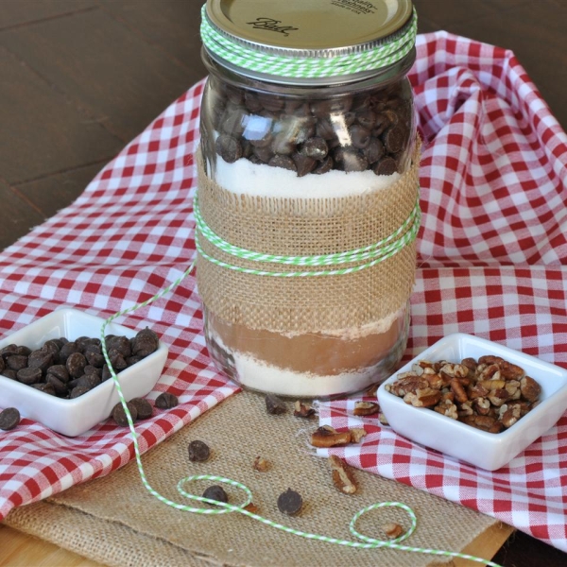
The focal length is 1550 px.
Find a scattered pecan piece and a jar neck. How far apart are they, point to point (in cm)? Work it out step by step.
Scattered pecan piece: pixel (342, 475), depth ≈ 67.8 cm
Jar neck: pixel (311, 85), depth ≈ 64.3 cm
Offset across the image ≈ 16.7 cm
Depth offset = 67.8 - 64.3 = 3.5 cm
Distance = √(offset across the image² + depth offset²) = √(16.7² + 3.5²) = 17.1 cm
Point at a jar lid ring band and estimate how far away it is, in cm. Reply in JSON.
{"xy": [308, 64], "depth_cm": 63.7}
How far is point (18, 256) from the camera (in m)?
0.840
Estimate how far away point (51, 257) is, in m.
0.841
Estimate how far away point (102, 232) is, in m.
0.866
